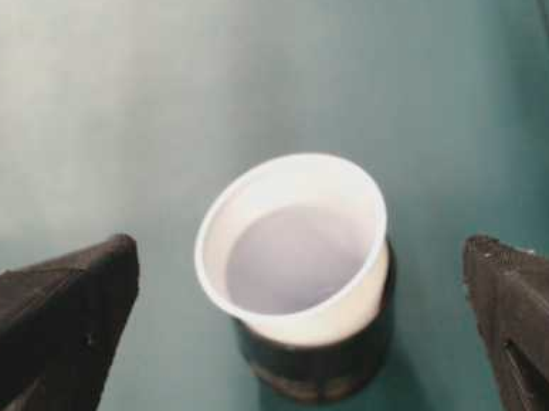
Report the depth value at the surface at <210, 311>.
[A] 922 millimetres [B] 431 millimetres [C] 1975 millimetres [D] 4227 millimetres
B
Do you think the surface at <463, 19> or the surface at <283, 200> is closer to the camera?
[A] the surface at <463, 19> [B] the surface at <283, 200>
B
Give me the depth of the surface at <92, 74>.
[A] 1975 millimetres [B] 535 millimetres [C] 1278 millimetres [D] 827 millimetres
B
Could you figure out which of the surface at <379, 227> and the surface at <102, 36> is farther away?
[A] the surface at <379, 227> [B] the surface at <102, 36>
B
distance camera the surface at <239, 7>
[A] 387 millimetres [B] 558 millimetres [C] 186 millimetres [D] 268 millimetres
B
